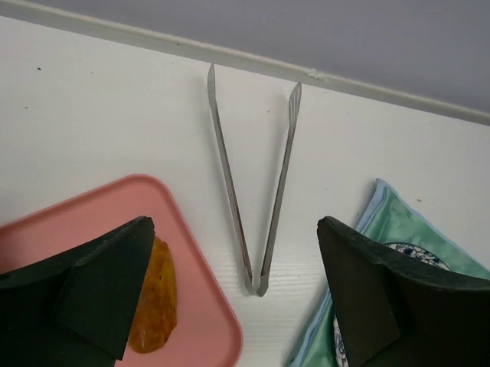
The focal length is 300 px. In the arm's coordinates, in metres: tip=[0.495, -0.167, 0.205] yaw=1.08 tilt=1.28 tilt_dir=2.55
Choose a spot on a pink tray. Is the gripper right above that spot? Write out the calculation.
Pink tray: pixel (207, 339)
Going straight down, the gripper lands at: (185, 264)
Gap right in the picture: about 0.027 m
Gap up in the picture: about -0.072 m
Picture right, in the arm's axes = (cos(yaw), sin(yaw)) = (cos(1.08), sin(1.08)) = (0.471, 0.882)
Picture up, in the arm's axes = (-sin(yaw), cos(yaw)) = (-0.882, 0.471)
Move = gap right * picture right + gap up * picture up = 0.027 * (0.471, 0.882) + (-0.072) * (-0.882, 0.471) = (0.076, -0.010) m
New position = tip + move = (0.495, -0.167) + (0.076, -0.010) = (0.571, -0.177) m
Distance to move = sqrt(0.076^2 + (-0.010)^2) = 0.077 m
Lined up (within 0.02 m)? 0.077 >= 0.02, so no
